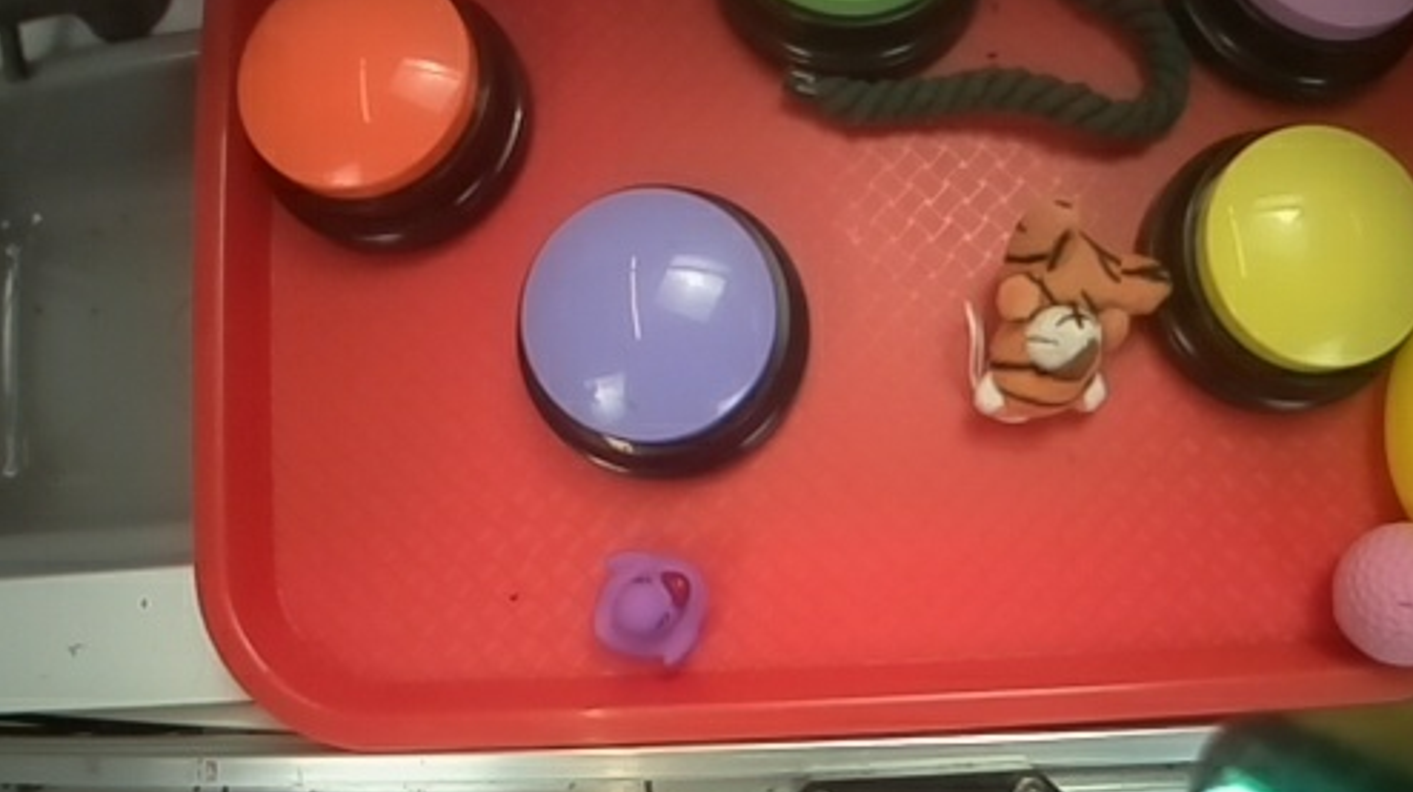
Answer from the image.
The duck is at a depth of 264 mm.
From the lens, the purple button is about 254 mm away.
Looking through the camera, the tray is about 279 mm away.
